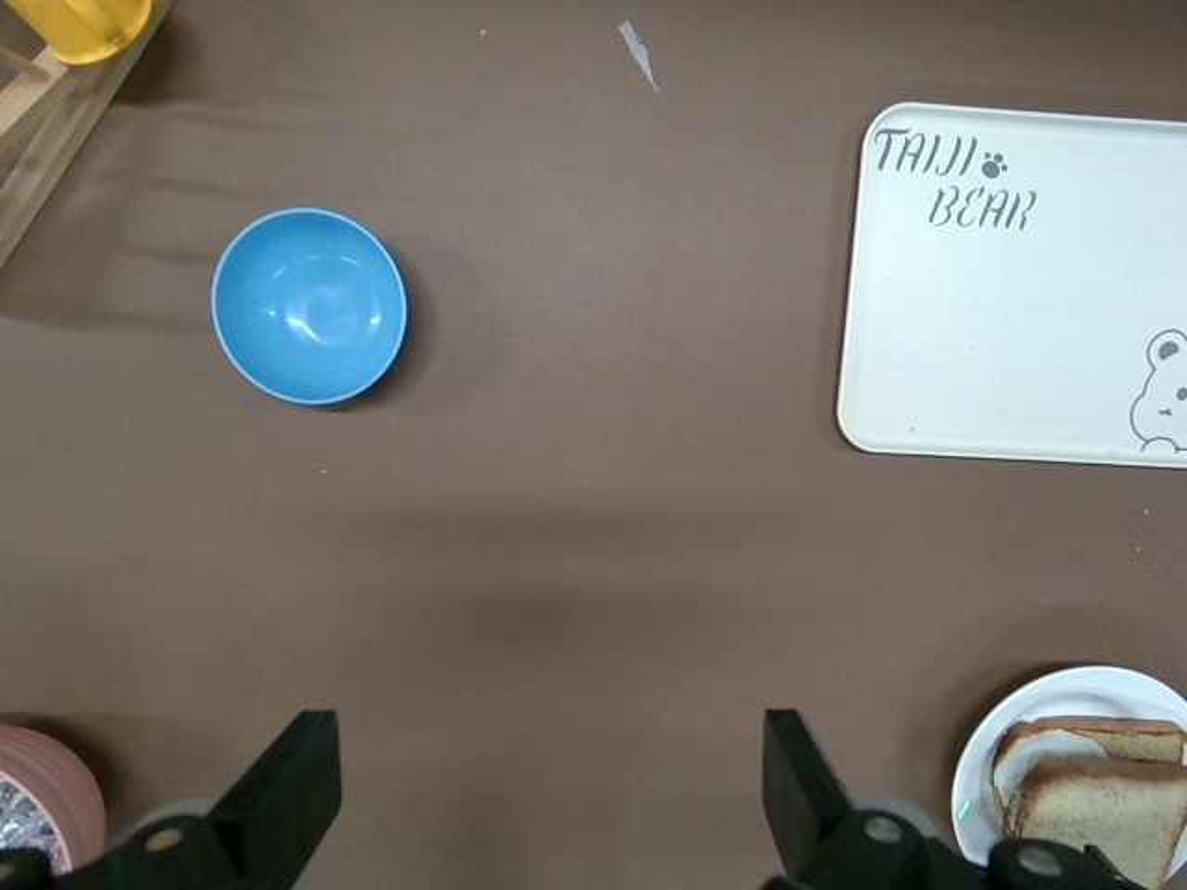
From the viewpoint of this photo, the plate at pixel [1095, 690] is 58 centimeters away.
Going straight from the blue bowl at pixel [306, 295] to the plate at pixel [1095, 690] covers 70 centimeters.
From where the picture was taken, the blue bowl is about 53 centimeters away.
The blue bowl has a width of 13 centimeters.
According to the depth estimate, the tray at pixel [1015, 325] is 57 centimeters from the camera.
